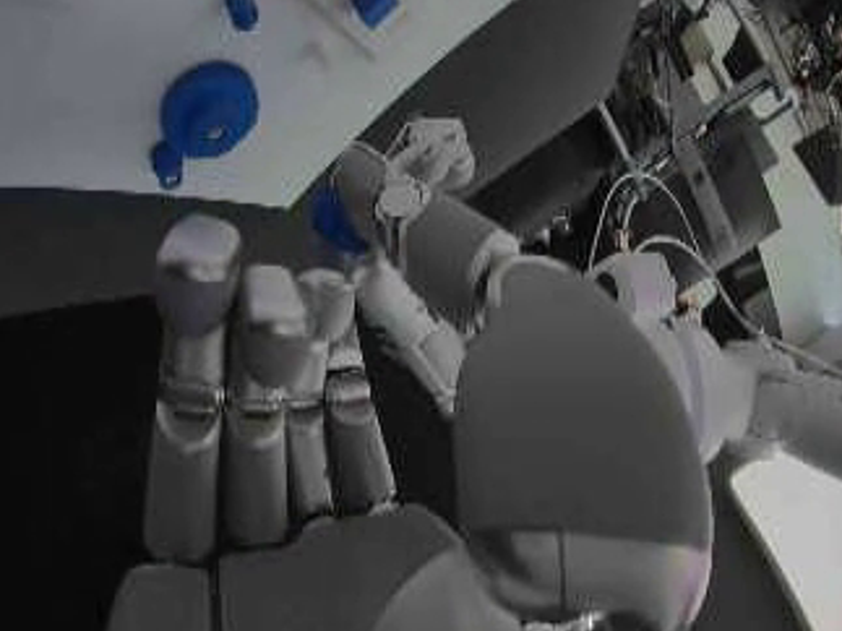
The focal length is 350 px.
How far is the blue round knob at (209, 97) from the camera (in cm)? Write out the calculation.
True size: about 4.7 cm
Endpoints: (209, 63), (209, 157)
Apparent size = 157 - 63 = 94 px
Depth = focal length * true size / apparent size = 350 * 4.7 / 94 = 17.5 cm
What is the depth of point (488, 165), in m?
0.58
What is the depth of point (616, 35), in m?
0.34
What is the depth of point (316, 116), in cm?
25.5
